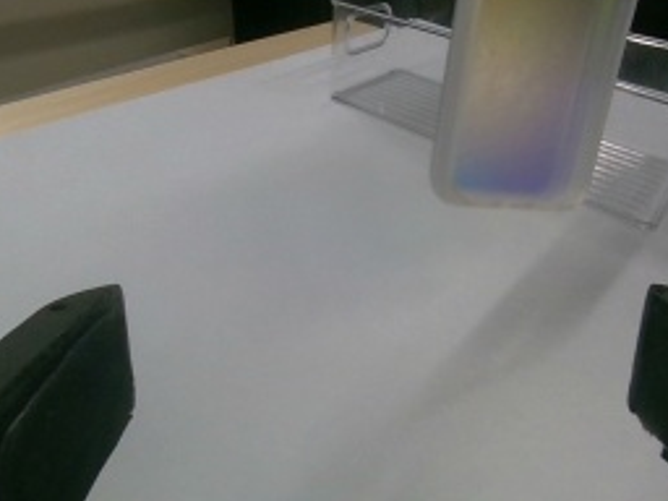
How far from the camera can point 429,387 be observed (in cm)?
22.7

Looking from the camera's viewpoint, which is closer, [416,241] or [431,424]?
[431,424]

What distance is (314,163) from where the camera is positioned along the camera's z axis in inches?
14.46

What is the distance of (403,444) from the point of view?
0.20m

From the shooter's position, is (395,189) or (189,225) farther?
(395,189)

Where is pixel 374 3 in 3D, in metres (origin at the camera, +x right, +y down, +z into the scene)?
(0.030, -0.188, 0.440)

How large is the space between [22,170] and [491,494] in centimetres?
31.1

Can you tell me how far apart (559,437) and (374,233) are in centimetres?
14.0

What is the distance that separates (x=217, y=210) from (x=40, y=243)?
92 millimetres

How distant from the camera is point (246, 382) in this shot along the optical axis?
8.77 inches

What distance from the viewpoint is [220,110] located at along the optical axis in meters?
0.42

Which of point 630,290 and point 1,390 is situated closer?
point 1,390

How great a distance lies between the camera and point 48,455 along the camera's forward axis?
0.07 metres

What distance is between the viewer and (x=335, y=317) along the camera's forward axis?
255 mm

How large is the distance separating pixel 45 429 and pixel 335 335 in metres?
0.18

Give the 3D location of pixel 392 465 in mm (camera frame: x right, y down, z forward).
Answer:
(21, 76, 198)

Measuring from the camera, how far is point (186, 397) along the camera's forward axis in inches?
8.45

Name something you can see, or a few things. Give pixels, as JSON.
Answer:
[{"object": "case", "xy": [531, 79]}]
